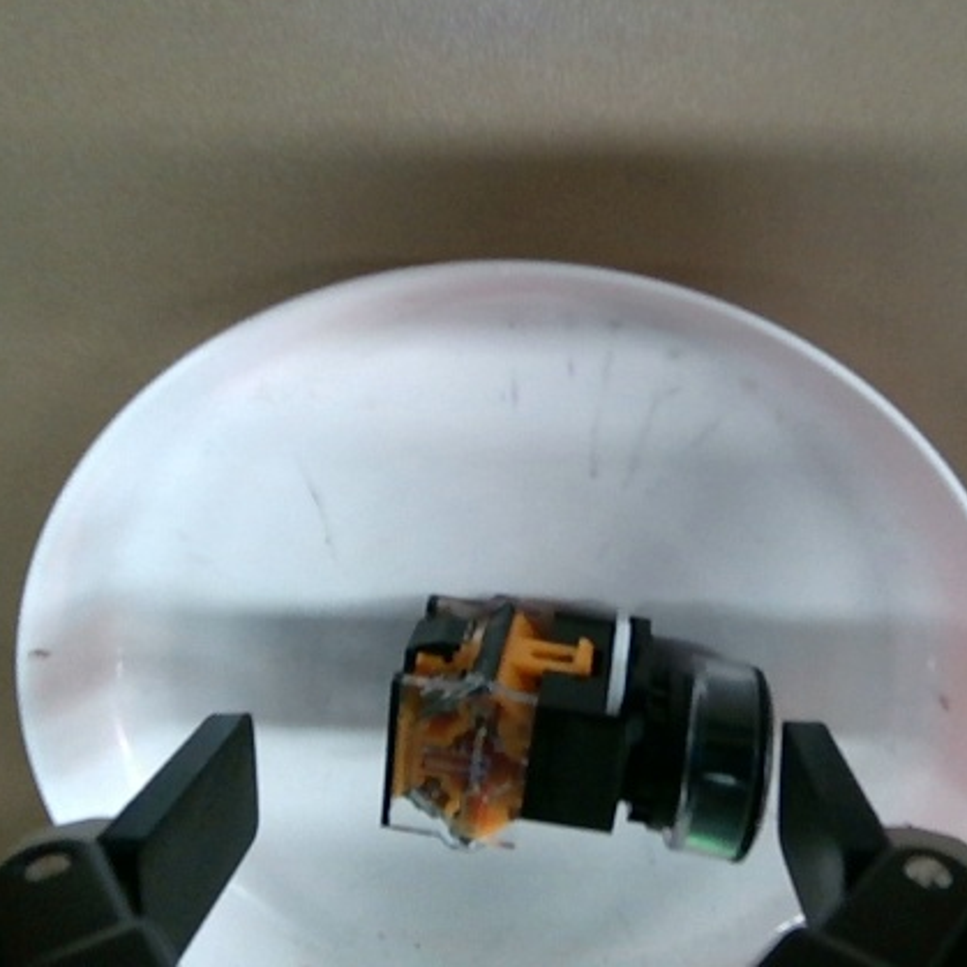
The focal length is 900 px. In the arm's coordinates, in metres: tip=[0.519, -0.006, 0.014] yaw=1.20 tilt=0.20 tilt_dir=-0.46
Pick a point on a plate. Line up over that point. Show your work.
Plate: at (545, 430)
Spot straight below the gripper: (526, 742)
Offset right in the image ~ 0.004 m
Offset up in the image ~ 0.055 m
Image right, in the arm's axes = (cos(yaw), sin(yaw)) = (cos(1.20), sin(1.20)) = (0.362, 0.932)
Image up, in the arm's axes = (-sin(yaw), cos(yaw)) = (-0.932, 0.362)
Move = offset right * image right + offset up * image up = 0.004 * (0.362, 0.932) + 0.055 * (-0.932, 0.362) = (-0.050, 0.024) m
Target = tip + move = (0.519, -0.006) + (-0.050, 0.024) = (0.469, 0.018) m
Distance to move = sqrt((-0.050)**2 + 0.024**2) = 0.055 m
Lined up before moving (within 0.02 m)? 0.055 >= 0.02, so no
